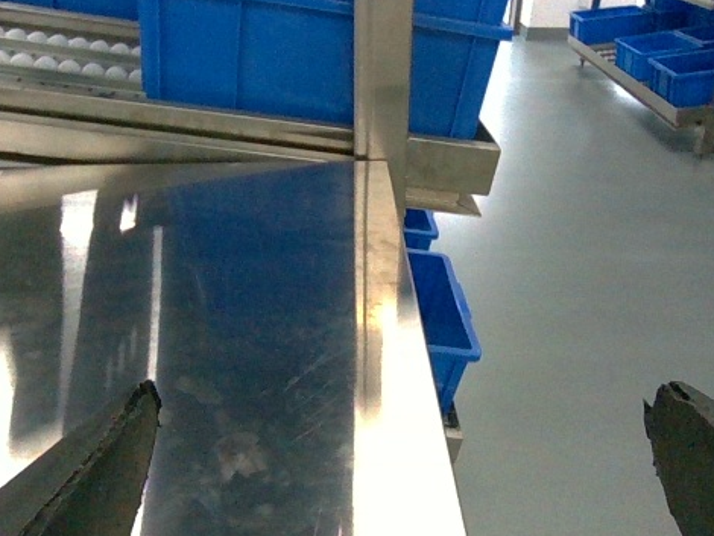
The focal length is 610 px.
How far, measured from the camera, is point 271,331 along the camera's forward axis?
0.451 m

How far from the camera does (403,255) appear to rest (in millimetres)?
554

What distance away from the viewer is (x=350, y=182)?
697mm

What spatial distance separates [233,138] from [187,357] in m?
0.423

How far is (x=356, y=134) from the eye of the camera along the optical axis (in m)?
0.734

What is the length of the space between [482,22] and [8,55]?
735 millimetres

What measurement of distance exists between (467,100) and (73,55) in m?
0.671

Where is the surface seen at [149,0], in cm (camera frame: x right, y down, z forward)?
(-25.4, -32.7, 73.0)

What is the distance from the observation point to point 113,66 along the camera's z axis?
0.993m

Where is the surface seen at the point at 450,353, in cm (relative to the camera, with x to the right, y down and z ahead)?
(16.4, 15.0, 107.4)

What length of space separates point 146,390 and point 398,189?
681 millimetres

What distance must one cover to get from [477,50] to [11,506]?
77.8 cm

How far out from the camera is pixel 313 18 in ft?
2.444

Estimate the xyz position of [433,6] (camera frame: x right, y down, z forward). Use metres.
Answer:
(0.094, -0.321, 0.740)

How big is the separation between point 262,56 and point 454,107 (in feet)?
0.852

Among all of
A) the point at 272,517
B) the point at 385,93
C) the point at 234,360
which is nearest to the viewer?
the point at 272,517

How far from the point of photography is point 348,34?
0.753m

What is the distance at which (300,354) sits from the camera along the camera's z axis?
430mm

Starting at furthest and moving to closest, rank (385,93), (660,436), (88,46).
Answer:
(88,46), (385,93), (660,436)

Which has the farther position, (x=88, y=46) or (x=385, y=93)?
(x=88, y=46)

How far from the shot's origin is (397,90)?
0.700 meters

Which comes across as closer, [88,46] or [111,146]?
[111,146]
